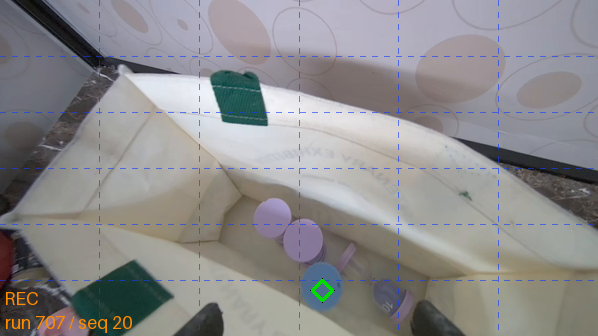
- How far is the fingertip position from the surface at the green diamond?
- 14.2 centimeters
